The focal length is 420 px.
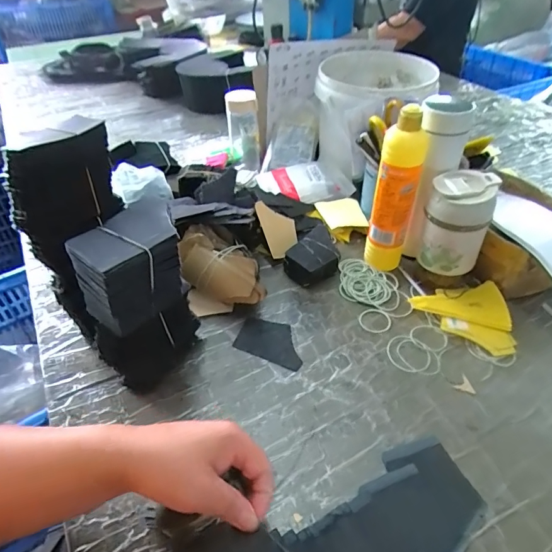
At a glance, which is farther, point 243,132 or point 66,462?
point 243,132

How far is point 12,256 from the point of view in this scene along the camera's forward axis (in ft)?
4.486

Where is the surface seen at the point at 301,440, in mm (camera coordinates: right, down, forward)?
(26, 171, 432)

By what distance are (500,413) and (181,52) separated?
1.215m

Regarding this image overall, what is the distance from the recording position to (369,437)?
43.4 centimetres

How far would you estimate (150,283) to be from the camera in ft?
1.322

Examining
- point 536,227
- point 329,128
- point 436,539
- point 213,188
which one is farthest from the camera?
point 329,128

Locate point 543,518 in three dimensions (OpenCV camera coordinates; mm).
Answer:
(240, 218, 373)

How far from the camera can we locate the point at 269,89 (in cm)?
78.6

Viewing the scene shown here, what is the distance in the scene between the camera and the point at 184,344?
0.508 meters

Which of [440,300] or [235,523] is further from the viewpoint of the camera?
[440,300]

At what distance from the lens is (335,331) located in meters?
0.543

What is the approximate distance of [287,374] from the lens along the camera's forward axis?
49.4 cm

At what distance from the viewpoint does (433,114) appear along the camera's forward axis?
51.0 centimetres

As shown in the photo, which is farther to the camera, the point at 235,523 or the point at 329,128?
the point at 329,128

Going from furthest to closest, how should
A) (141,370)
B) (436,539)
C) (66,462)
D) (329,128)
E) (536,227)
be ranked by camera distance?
1. (329,128)
2. (536,227)
3. (141,370)
4. (436,539)
5. (66,462)

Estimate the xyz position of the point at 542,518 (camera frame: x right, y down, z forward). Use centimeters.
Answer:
(24.0, 21.8, 37.4)

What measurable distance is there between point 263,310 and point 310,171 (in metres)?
0.322

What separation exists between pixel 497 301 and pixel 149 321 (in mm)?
441

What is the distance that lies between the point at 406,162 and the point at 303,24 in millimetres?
549

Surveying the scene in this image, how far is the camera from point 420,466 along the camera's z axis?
40.8cm

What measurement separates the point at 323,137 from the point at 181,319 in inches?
18.25

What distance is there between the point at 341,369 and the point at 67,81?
1.262 meters
